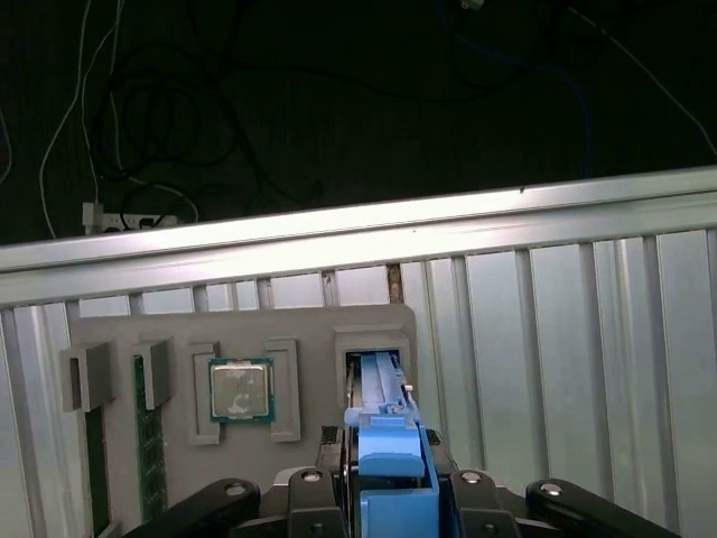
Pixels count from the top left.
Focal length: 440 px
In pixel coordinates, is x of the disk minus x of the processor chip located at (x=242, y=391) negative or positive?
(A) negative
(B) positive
(B)

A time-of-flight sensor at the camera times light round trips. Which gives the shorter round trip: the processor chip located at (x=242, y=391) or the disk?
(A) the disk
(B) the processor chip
(A)

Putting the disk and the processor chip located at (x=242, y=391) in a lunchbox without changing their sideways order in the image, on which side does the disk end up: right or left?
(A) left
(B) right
(B)

